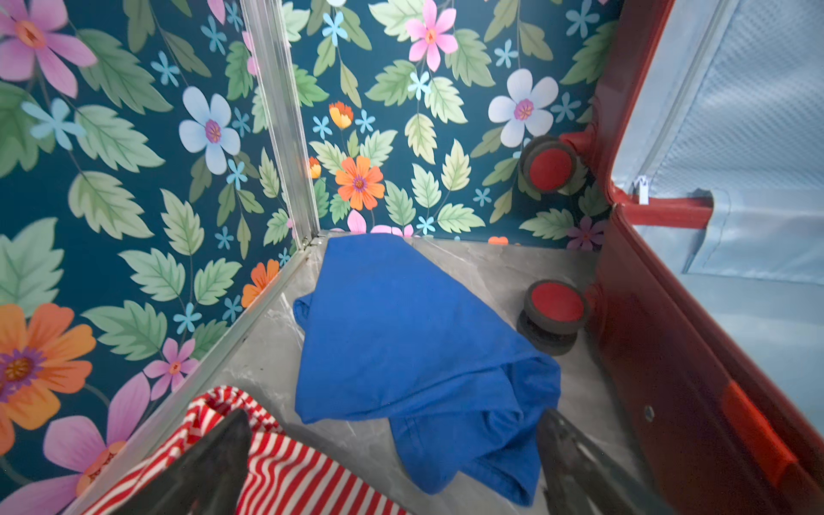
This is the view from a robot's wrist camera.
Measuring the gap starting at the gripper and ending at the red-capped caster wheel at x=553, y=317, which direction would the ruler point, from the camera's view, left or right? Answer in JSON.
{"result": "right"}
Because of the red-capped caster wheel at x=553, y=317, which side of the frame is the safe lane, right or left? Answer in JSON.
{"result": "left"}
